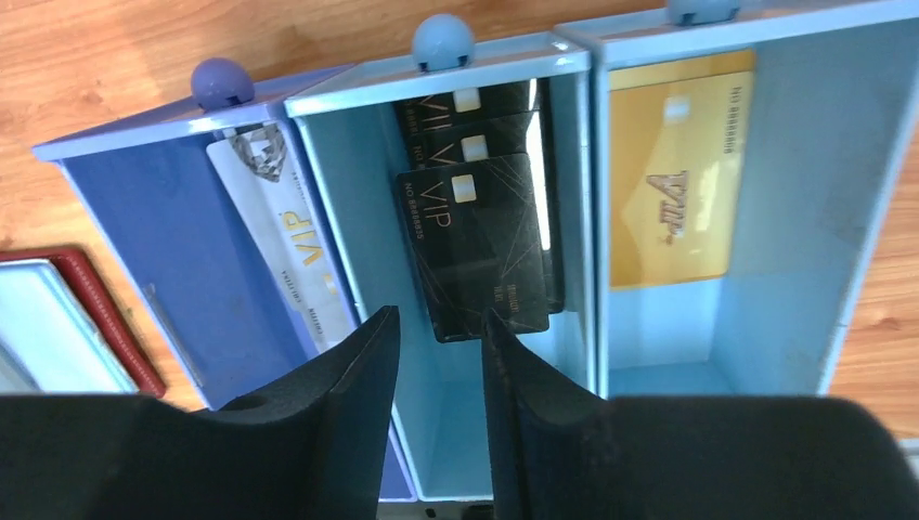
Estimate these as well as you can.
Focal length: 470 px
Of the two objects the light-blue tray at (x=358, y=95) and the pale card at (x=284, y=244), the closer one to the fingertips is the light-blue tray.
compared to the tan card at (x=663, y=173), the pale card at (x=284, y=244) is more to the left in this shot.
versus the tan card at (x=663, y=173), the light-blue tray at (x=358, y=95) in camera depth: closer
